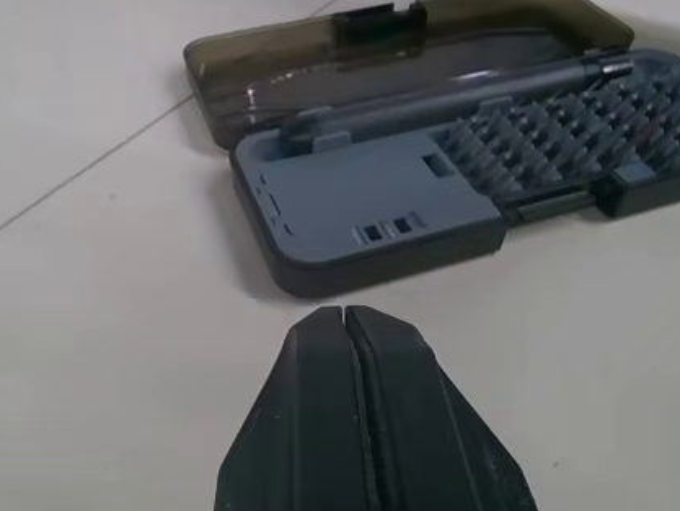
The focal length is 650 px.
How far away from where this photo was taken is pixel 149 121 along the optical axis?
291 millimetres

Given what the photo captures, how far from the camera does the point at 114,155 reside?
272mm

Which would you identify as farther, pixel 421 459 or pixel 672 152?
pixel 672 152

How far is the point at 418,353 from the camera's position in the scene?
77 millimetres

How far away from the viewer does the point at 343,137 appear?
9.80 inches

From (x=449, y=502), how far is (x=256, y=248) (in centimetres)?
17.9

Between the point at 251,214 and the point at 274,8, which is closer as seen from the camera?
the point at 251,214

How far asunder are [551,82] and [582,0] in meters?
0.101

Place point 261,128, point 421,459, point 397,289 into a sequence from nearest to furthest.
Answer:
point 421,459 < point 397,289 < point 261,128

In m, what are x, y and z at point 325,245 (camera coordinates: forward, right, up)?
(0.212, -0.005, 0.003)

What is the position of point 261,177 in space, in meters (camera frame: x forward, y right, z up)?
(0.237, -0.029, 0.029)

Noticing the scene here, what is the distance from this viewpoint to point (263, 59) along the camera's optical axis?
0.317 metres

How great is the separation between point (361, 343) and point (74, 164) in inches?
9.02

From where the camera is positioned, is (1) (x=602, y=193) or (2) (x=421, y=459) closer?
(2) (x=421, y=459)

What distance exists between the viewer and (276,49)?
1.058 ft

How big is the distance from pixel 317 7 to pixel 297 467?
1.162 feet

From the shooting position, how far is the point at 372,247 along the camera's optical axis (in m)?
0.212

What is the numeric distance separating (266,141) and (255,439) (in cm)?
19.9

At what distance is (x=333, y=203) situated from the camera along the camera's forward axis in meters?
0.227

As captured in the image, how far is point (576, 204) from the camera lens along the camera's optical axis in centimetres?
24.3

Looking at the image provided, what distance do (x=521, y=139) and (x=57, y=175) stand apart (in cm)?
18.7

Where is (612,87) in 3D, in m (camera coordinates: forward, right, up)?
(0.277, 0.111, 0.069)

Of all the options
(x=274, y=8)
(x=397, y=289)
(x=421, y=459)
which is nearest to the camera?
(x=421, y=459)
